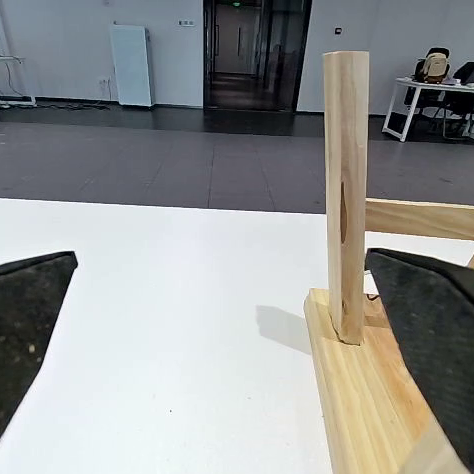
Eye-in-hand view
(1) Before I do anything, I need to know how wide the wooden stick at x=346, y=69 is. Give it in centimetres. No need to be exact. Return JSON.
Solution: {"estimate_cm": 3}
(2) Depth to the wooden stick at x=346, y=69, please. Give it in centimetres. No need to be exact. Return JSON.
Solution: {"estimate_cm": 20}
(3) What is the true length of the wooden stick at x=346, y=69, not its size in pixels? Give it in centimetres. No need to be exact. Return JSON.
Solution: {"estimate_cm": 22}
